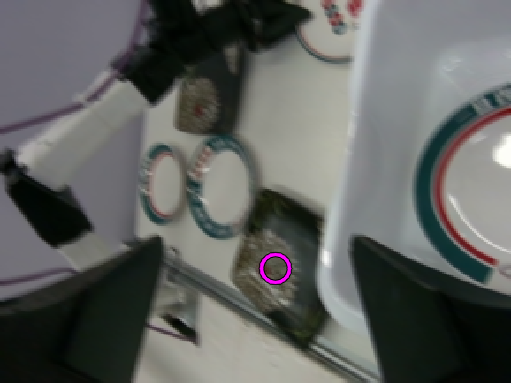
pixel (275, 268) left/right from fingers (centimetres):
3.1 right
